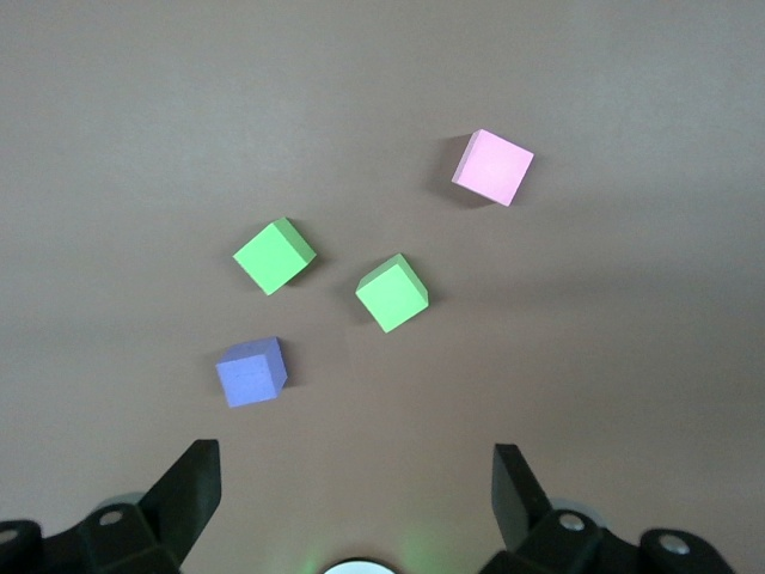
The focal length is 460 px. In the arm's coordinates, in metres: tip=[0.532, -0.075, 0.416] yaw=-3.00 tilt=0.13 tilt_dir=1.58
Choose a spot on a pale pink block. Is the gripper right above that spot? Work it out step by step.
Pale pink block: at (493, 168)
Spot straight below the gripper: (382, 276)
Gap right in the picture ≈ 0.119 m
Gap up in the picture ≈ 0.115 m
Picture right, in the arm's axes = (cos(yaw), sin(yaw)) = (cos(-3.00), sin(-3.00)) = (-0.990, -0.141)
Picture up, in the arm's axes = (-sin(yaw), cos(yaw)) = (0.141, -0.990)
Move = gap right × picture right + gap up × picture up = 0.119 × (-0.990, -0.141) + 0.115 × (0.141, -0.990) = (-0.102, -0.131) m
New position = tip + move = (0.532, -0.075) + (-0.102, -0.131) = (0.430, -0.206) m
Length of the move = √((-0.102)² + (-0.131)²) = 0.166 m
Lined up (within 0.02 m)? 0.166 ≥ 0.02, so no
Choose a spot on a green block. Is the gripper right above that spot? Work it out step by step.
Green block: at (391, 292)
Spot straight below the gripper: (382, 276)
Gap right in the picture ≈ 0.011 m
Gap up in the picture ≈ -0.018 m
Picture right, in the arm's axes = (cos(yaw), sin(yaw)) = (cos(-3.00), sin(-3.00)) = (-0.990, -0.141)
Picture up, in the arm's axes = (-sin(yaw), cos(yaw)) = (0.141, -0.990)
Move = gap right × picture right + gap up × picture up = 0.011 × (-0.990, -0.141) + (-0.018) × (0.141, -0.990) = (-0.013, 0.016) m
New position = tip + move = (0.532, -0.075) + (-0.013, 0.016) = (0.519, -0.059) m
Length of the move = √((-0.013)² + 0.016²) = 0.021 m
Lined up (within 0.02 m)? 0.021 ≥ 0.02, so no
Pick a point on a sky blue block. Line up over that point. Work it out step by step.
Sky blue block: at (251, 370)
Spot straight below the gripper: (382, 276)
Gap right in the picture ≈ -0.159 m
Gap up in the picture ≈ -0.114 m
Picture right, in the arm's axes = (cos(yaw), sin(yaw)) = (cos(-3.00), sin(-3.00)) = (-0.990, -0.141)
Picture up, in the arm's axes = (-sin(yaw), cos(yaw)) = (0.141, -0.990)
Move = gap right × picture right + gap up × picture up = -0.159 × (-0.990, -0.141) + (-0.114) × (0.141, -0.990) = (0.141, 0.135) m
New position = tip + move = (0.532, -0.075) + (0.141, 0.135) = (0.673, 0.060) m
Length of the move = √(0.141² + 0.135²) = 0.195 m
Lined up before the move (within 0.02 m)? 0.195 ≥ 0.02, so no
